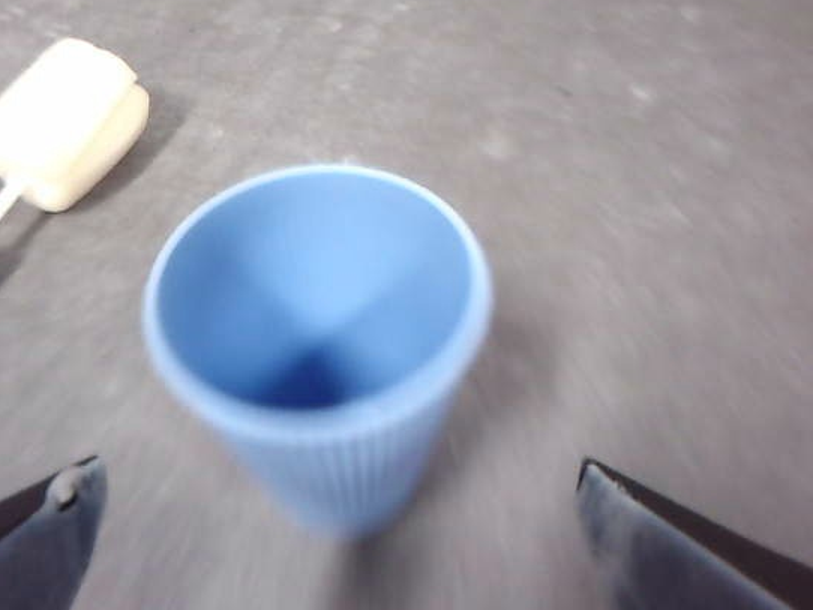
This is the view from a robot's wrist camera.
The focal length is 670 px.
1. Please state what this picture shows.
The picture shows a blue cup on a grey surface between two gripper fingers, with a cream-coloured object at the upper left.
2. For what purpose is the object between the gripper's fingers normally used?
Holding drinks
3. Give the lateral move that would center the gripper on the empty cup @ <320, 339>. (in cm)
0.8 to the left
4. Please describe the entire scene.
A blue, ribbed cup stands upright on a grey surface, between two dark gripper fingers at the lower edges of the view. A pale cream, rounded block-like object with a thin white piece extending from it lies at the upper left. The image is somewhat blurred.
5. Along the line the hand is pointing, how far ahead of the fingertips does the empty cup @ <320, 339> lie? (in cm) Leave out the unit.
8.9
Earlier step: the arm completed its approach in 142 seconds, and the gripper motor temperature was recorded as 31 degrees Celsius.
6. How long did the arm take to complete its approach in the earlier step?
The arm took 142 seconds to complete its approach.
